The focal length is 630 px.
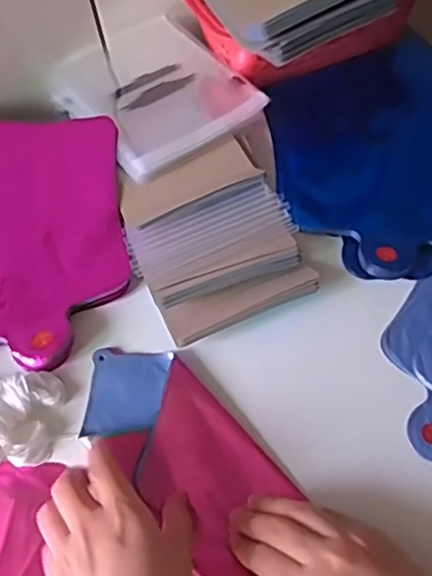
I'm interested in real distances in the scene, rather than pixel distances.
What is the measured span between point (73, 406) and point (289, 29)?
0.320m

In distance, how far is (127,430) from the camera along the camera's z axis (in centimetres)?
43.9

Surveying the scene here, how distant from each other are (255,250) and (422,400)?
0.165 meters

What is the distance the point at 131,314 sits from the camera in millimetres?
486

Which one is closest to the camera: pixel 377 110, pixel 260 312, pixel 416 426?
pixel 416 426

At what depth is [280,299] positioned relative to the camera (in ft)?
1.561

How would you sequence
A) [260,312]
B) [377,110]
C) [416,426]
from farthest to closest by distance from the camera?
[377,110] → [260,312] → [416,426]

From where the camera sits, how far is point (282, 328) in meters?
0.471

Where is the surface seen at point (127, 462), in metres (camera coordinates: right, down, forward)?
(-0.062, 0.122, 0.433)

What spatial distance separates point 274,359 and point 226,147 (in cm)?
19.4

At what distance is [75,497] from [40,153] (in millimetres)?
310

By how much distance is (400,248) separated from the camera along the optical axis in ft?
1.614

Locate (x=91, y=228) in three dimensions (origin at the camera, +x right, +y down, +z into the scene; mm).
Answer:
(-100, -47, 517)

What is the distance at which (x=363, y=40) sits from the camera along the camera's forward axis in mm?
588

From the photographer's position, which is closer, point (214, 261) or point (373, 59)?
point (214, 261)

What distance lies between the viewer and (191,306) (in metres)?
0.468

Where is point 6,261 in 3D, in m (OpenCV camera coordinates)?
(-0.166, -0.020, 0.508)

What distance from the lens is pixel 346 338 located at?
0.464 m

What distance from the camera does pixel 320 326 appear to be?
470mm

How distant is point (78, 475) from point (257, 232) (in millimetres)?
228

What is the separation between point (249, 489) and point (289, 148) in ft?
0.975

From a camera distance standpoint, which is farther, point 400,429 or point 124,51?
point 124,51

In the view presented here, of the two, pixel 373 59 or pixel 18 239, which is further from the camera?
pixel 373 59
